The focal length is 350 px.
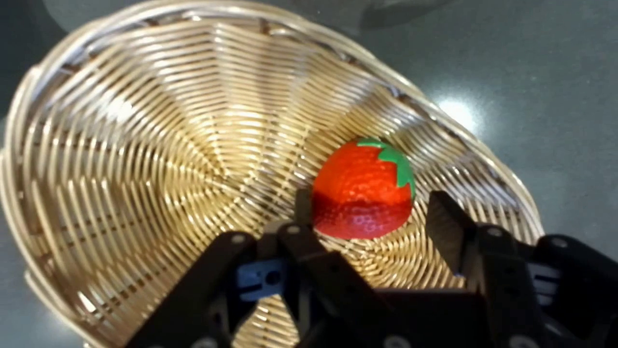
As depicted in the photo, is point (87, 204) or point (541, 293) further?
point (87, 204)

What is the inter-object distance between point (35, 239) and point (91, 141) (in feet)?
0.14

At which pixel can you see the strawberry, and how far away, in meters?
(363, 189), 0.150 meters

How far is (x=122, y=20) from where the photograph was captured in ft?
0.39

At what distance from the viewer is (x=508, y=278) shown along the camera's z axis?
3.65 inches

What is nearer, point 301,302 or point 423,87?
point 301,302

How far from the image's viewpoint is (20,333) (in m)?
0.20

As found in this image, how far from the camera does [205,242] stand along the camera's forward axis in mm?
188

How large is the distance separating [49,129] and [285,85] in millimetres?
93

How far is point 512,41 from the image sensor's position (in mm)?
187

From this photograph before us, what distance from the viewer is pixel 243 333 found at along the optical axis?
18.2cm

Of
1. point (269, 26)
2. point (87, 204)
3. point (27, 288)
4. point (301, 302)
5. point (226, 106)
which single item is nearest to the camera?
point (301, 302)

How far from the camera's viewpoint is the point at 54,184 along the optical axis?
139 millimetres

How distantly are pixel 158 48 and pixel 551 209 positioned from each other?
22.8 centimetres

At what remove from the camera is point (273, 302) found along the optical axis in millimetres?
195

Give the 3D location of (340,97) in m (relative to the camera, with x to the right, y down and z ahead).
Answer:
(0.013, -0.033, 0.153)

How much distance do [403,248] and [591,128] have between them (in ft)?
0.42

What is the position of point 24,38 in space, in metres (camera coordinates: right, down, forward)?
(-0.135, -0.064, 0.167)
